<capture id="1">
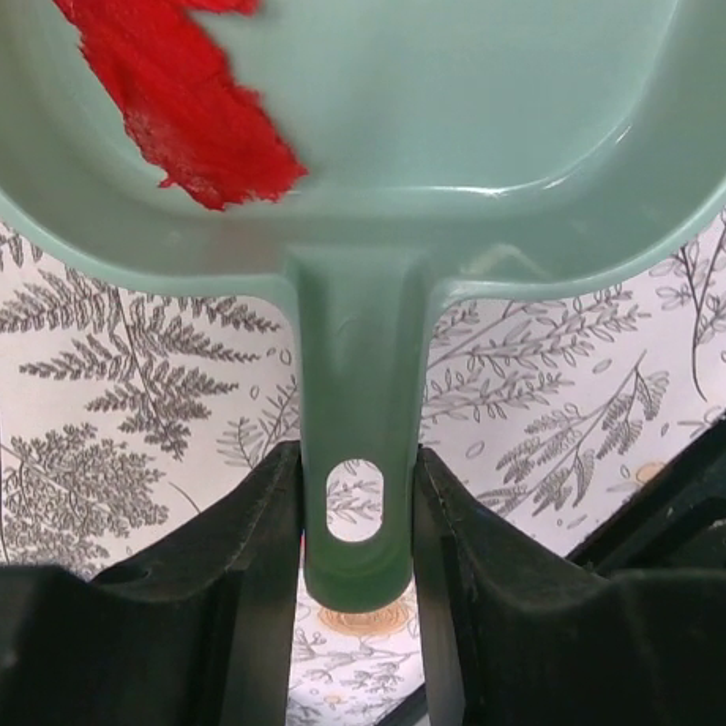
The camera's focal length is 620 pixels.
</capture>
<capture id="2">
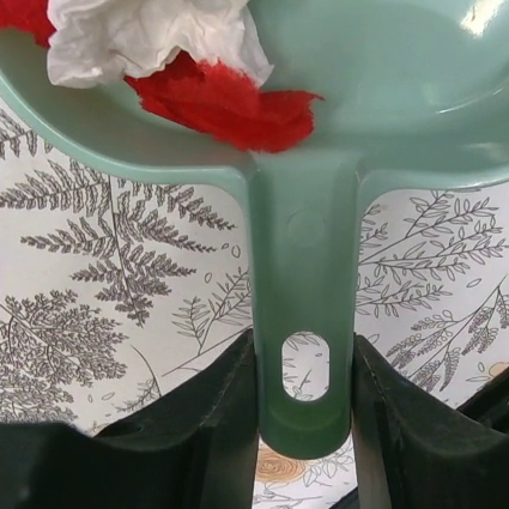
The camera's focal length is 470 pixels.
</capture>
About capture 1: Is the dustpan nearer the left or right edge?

right

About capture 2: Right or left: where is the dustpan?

right

